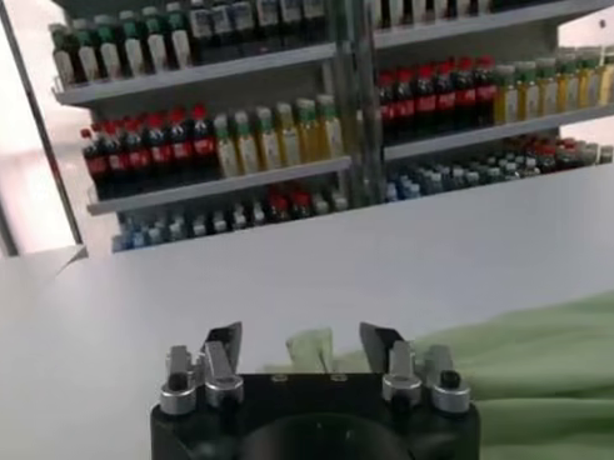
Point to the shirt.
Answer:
(313, 350)

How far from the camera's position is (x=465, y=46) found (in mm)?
1709

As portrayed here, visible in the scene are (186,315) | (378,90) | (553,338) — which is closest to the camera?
(553,338)

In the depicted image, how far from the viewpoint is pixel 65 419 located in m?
0.286

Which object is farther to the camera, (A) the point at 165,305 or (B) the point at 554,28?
(B) the point at 554,28

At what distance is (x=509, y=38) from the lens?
5.712 feet

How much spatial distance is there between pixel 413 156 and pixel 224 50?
841 mm

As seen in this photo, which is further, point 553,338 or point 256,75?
point 256,75

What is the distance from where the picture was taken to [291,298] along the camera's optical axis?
1.355 ft

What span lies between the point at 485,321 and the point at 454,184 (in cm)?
129.0

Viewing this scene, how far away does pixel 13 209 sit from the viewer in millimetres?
1971

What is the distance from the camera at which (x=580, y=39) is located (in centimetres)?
176.2

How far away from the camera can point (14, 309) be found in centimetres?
45.6

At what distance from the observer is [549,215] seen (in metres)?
0.517

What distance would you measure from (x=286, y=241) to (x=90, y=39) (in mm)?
1112

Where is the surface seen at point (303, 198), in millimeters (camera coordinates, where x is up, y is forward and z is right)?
(111, 1455, -17)

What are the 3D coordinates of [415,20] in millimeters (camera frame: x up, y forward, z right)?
(683, 1382, 352)

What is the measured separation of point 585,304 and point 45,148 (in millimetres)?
1330
